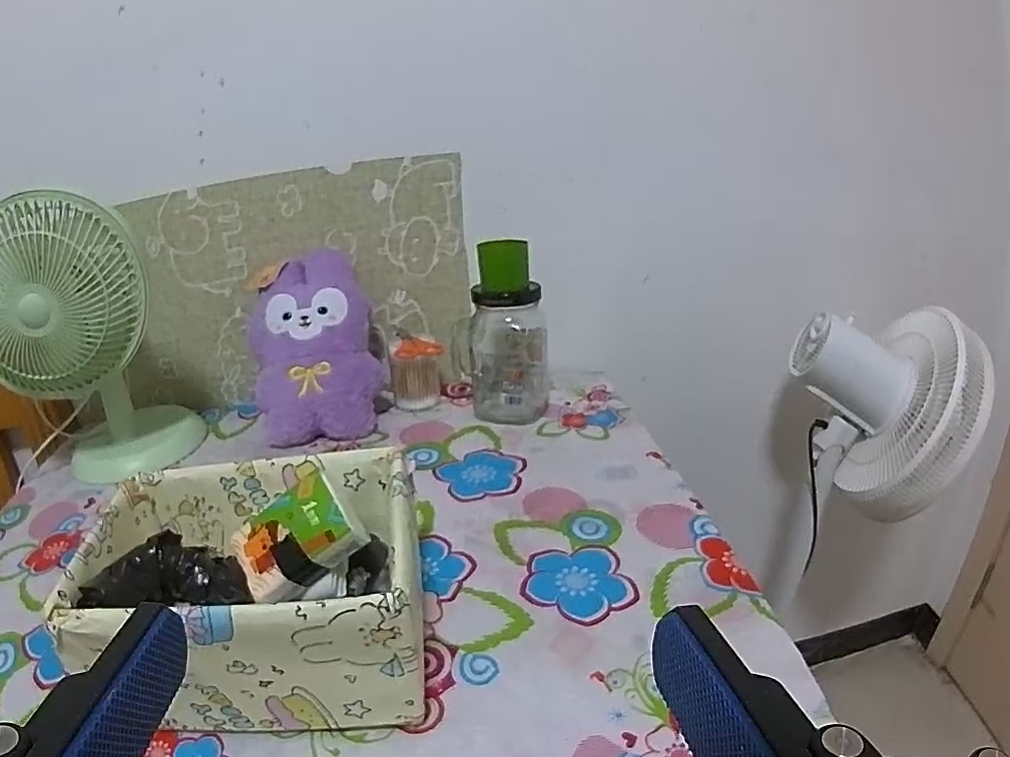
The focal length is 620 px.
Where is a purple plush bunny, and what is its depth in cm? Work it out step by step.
Location: (320, 381)
Endpoints: (255, 354), (368, 340)
Size in the image = √((368 − 255)² + (354 − 340)²) = 114 px
True size ≈ 12.4 cm
Depth = focal length × true size / size in the image = 620 × 12.4 / 114 = 67.4 cm
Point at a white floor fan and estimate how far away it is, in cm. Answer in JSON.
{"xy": [910, 394], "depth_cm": 56.8}
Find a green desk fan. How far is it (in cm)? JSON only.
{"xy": [47, 276], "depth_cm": 48.3}
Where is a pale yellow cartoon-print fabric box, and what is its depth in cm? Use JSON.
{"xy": [303, 665], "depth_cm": 28.5}
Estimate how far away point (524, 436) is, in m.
0.617
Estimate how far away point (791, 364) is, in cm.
67.6
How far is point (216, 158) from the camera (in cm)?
65.0
